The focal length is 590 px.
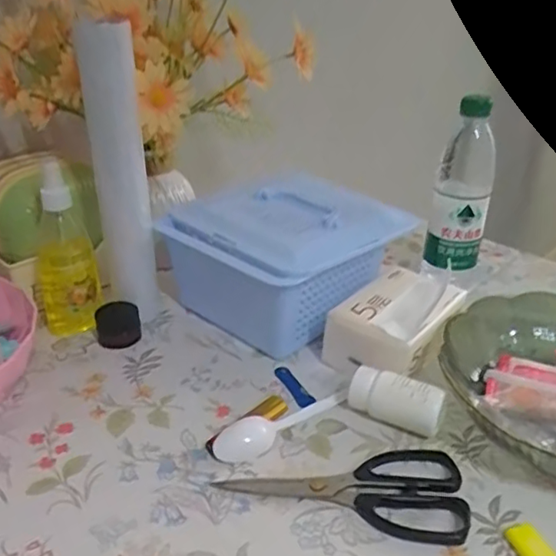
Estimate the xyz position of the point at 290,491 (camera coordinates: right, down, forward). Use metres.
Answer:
(0.010, 0.162, 0.442)

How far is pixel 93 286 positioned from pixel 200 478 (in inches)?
9.91

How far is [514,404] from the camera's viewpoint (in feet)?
1.690

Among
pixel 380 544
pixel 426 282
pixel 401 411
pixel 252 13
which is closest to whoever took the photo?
pixel 380 544

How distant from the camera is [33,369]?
566 mm

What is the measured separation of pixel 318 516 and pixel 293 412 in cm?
10.8

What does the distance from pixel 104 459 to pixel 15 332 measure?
7.52 inches

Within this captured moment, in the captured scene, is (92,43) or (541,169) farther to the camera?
(541,169)

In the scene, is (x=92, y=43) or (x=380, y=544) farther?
(x=92, y=43)

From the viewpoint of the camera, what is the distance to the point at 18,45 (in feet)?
1.910

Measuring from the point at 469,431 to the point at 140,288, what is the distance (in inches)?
14.67

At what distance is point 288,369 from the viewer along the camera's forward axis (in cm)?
57.5

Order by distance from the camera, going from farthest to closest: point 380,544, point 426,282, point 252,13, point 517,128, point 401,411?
point 517,128, point 252,13, point 426,282, point 401,411, point 380,544

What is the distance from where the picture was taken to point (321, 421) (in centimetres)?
51.1

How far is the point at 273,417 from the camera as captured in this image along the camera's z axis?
1.658 ft

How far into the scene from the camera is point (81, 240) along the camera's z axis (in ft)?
1.963

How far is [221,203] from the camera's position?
0.679m

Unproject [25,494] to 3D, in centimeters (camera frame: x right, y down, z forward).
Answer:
(-19.1, 16.4, 44.1)

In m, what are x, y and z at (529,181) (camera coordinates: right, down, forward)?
(0.792, -0.303, 1.863)

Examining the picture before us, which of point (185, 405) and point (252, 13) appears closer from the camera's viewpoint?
point (185, 405)

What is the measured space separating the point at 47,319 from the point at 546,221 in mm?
1723

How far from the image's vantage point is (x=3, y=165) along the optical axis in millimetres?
663

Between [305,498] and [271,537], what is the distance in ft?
0.135
